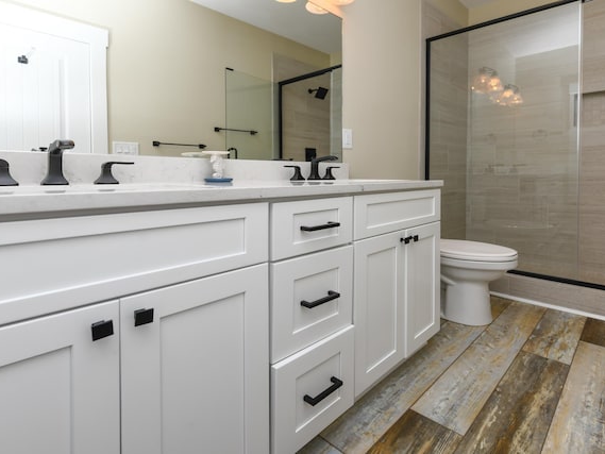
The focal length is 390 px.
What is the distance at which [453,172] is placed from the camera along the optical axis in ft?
10.1

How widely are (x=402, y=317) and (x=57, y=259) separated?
4.09 feet

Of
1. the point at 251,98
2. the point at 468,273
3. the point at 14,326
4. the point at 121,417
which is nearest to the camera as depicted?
the point at 14,326

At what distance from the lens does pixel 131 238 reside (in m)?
0.72

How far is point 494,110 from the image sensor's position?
3.05 m

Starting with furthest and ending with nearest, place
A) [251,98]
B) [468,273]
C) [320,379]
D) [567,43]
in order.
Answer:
[567,43]
[468,273]
[251,98]
[320,379]

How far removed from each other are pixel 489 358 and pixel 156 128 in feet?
5.71

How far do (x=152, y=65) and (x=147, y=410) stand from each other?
3.59 ft

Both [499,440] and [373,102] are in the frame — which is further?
[373,102]

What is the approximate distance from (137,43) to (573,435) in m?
1.94

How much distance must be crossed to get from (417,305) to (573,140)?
190cm

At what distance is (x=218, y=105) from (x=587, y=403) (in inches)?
70.2

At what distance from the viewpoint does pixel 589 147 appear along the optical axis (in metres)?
2.84

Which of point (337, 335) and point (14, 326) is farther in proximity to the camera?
point (337, 335)

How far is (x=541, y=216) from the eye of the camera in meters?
2.81

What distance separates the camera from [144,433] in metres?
0.75

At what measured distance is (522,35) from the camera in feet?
9.14

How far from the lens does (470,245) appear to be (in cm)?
235

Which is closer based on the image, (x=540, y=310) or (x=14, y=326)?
(x=14, y=326)

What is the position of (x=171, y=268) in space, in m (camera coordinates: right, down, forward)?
(-0.26, 0.08, 0.78)

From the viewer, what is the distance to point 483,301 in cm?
221

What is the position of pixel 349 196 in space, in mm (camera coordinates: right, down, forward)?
(151, -100, 1256)

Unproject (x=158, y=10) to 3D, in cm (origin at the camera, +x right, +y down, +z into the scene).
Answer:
(-50, -75, 133)
